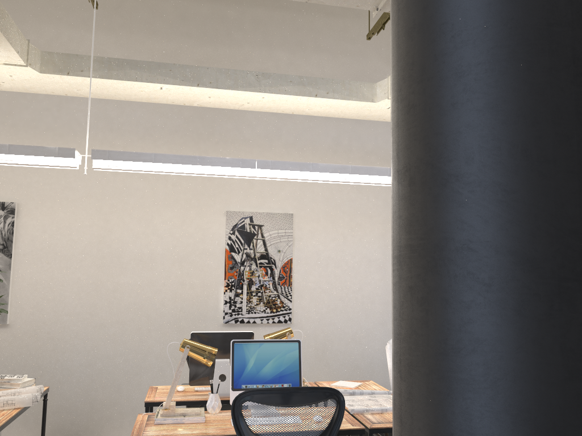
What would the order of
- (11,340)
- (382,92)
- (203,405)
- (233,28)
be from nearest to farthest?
(203,405) → (382,92) → (11,340) → (233,28)

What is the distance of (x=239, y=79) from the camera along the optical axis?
401 cm

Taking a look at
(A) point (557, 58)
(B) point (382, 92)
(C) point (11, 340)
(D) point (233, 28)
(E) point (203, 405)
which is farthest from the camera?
(D) point (233, 28)

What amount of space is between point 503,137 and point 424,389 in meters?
0.56

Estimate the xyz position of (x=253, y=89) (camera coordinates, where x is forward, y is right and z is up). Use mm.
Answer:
(4022, -297, 1085)

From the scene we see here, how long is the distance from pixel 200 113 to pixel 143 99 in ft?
4.20

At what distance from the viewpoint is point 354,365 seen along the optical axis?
552 cm

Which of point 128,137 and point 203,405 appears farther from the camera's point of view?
point 128,137

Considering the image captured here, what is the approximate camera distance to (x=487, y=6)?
107cm

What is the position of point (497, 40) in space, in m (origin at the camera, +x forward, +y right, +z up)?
(1.05, 0.43, 0.39)

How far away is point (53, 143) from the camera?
512cm

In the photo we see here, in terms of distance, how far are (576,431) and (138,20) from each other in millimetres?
5606

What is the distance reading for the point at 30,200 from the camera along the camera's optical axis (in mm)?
5025

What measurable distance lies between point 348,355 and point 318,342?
0.37 m

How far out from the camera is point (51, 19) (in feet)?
17.2

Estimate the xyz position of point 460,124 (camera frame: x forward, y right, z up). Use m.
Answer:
(1.08, 0.36, 0.22)

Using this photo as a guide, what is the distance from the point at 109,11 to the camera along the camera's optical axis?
17.6 ft

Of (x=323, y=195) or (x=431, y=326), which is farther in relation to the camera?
(x=323, y=195)

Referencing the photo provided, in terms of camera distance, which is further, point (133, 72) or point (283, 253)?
point (283, 253)

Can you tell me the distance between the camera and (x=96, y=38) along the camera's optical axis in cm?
531

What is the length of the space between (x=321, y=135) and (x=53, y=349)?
3.57 metres

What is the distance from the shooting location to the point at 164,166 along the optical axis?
3742 millimetres

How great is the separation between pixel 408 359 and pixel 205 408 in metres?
3.68
